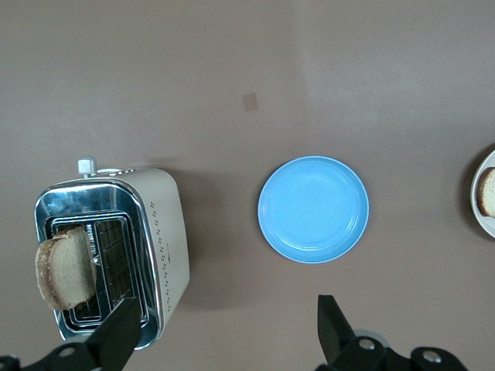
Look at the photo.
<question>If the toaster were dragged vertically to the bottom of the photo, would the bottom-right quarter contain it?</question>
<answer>no</answer>
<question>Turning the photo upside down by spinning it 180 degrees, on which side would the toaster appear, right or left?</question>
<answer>right</answer>
